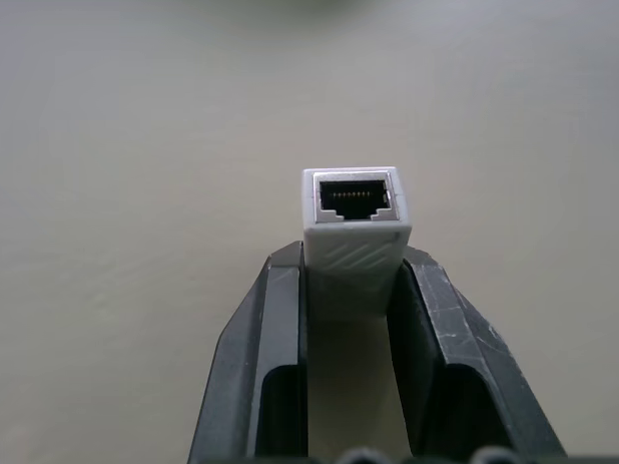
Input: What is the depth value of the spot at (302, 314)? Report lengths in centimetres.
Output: 6.8 centimetres
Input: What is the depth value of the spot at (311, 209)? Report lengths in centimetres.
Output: 7.5 centimetres
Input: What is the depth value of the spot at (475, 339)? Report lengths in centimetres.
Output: 6.4 centimetres
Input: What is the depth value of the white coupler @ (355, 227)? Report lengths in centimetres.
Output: 7.3 centimetres
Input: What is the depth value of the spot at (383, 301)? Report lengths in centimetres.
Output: 8.6 centimetres
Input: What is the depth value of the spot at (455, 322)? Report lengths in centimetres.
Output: 6.6 centimetres
